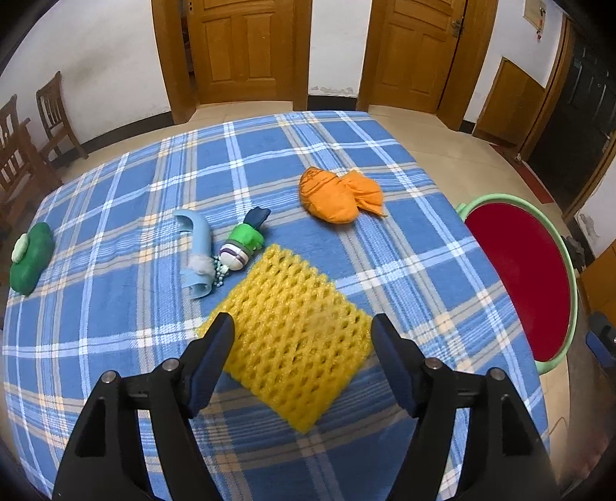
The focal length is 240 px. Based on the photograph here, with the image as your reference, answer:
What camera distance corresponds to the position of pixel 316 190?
0.536ft

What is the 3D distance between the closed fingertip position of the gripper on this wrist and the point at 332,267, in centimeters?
4.0

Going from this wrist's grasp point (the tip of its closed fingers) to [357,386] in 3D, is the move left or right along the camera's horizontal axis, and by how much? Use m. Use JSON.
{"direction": "right", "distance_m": 0.029}

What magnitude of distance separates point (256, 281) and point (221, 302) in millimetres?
27

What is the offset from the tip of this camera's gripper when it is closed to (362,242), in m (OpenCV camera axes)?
(0.041, -0.044, 0.036)

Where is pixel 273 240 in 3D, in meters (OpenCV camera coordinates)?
(-0.022, -0.010, 0.164)

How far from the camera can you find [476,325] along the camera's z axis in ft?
0.43

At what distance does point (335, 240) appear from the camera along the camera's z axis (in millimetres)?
166

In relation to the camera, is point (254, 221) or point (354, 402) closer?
point (354, 402)

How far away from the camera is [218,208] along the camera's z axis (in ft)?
0.59

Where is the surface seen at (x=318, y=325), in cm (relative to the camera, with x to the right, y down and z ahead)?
(0.7, 3.8, 12.4)

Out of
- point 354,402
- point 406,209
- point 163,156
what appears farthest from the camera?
point 163,156

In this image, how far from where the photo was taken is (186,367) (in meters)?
0.07

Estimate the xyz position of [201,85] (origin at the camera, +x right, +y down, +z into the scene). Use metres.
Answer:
(-0.823, -1.347, 1.397)

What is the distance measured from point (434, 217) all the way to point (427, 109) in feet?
7.17

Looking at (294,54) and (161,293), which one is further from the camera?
(294,54)

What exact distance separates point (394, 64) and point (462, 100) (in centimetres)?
63.9

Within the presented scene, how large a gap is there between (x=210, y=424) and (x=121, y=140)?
216.8cm

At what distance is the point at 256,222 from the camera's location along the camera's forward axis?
0.15 m

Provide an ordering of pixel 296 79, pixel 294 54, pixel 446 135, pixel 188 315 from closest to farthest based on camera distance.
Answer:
pixel 188 315
pixel 294 54
pixel 296 79
pixel 446 135

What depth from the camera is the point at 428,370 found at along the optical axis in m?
0.07

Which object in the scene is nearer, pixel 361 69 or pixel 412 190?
pixel 412 190

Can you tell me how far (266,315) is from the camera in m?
0.13

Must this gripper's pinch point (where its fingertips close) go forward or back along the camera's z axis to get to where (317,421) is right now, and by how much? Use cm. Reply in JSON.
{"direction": "back", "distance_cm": 2.7}

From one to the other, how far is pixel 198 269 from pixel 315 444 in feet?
0.39

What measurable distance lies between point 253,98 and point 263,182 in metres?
1.80

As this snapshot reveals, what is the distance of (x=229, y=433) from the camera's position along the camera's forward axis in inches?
3.81
